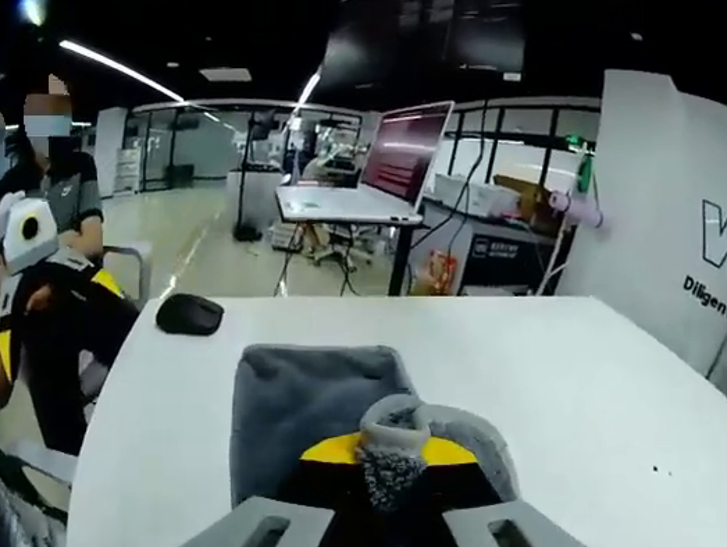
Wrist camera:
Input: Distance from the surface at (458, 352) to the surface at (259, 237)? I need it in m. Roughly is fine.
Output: About 3.06m
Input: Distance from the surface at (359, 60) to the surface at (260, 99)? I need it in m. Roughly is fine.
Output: About 6.04m
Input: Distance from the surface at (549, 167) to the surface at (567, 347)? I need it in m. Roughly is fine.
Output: About 3.51m
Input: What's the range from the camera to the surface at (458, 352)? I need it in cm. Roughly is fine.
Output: About 38cm
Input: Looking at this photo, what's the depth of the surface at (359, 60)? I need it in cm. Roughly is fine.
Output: About 60cm
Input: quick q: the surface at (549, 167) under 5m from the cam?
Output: Yes
